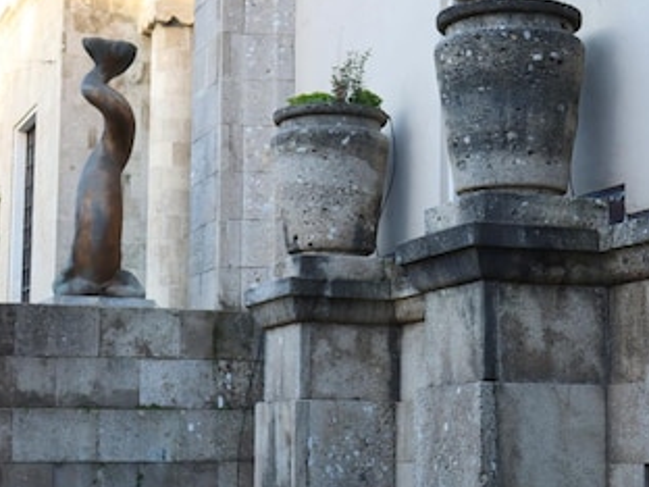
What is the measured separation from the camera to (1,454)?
12407 millimetres

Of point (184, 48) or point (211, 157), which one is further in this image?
point (184, 48)

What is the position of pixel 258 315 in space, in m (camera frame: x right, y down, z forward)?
(-0.47, 0.51, 11.25)

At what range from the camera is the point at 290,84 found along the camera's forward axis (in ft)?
46.8

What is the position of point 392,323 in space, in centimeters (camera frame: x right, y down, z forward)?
(47, 56, 1090)

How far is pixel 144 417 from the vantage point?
1289cm

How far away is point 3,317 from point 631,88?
582cm

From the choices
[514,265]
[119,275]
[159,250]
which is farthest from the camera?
[159,250]

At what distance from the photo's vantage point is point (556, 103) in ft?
28.5

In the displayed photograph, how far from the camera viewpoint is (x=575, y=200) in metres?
8.68

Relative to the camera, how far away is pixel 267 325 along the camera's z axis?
445 inches

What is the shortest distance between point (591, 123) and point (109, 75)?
5.85m

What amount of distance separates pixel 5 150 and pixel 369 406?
20.8 meters

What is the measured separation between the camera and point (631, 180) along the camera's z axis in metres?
8.91

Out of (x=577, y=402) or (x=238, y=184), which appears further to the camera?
(x=238, y=184)

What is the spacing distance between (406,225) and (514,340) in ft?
12.1

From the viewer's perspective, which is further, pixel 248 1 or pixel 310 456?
pixel 248 1

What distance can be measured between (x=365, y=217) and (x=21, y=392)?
330 centimetres

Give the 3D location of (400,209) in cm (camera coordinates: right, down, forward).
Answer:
(58, -26, 1196)

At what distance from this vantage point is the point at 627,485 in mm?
8173

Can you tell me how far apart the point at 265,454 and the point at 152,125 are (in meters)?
12.2

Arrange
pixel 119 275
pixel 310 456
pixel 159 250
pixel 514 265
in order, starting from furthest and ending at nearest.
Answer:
pixel 159 250 → pixel 119 275 → pixel 310 456 → pixel 514 265

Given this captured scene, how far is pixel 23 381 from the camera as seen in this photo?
12.5m
